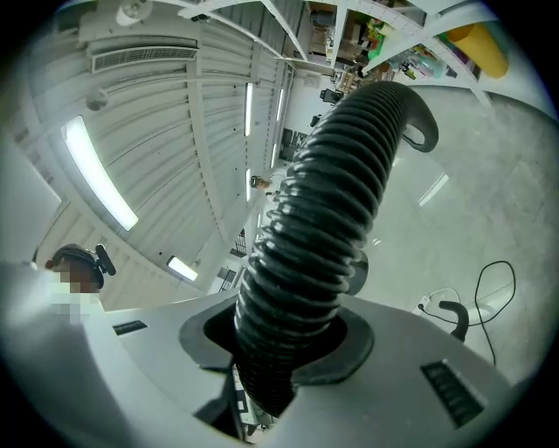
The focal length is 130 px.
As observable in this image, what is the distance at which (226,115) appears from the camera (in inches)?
96.30

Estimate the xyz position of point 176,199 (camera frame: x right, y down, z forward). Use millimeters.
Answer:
(-1837, -435, 2076)

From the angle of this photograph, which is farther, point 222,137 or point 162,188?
point 222,137

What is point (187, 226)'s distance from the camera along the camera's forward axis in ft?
8.435

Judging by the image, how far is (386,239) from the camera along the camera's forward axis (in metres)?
1.062

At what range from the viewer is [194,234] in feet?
9.451

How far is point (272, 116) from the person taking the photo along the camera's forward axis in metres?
4.691

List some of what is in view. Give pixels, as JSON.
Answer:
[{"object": "hose", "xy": [323, 235]}]

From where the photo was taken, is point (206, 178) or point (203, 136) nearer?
point (203, 136)

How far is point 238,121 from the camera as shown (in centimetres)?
297.1

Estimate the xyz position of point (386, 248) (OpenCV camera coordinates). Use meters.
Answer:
(1.025, 0.237, 1.024)

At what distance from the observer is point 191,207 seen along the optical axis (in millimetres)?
2556

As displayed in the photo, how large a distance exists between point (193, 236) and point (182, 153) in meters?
1.881

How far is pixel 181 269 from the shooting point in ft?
7.051

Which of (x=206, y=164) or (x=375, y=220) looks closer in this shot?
(x=375, y=220)

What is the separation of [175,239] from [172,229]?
10.20 inches

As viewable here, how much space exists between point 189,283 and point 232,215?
2.673 metres

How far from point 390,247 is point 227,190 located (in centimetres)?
401.6
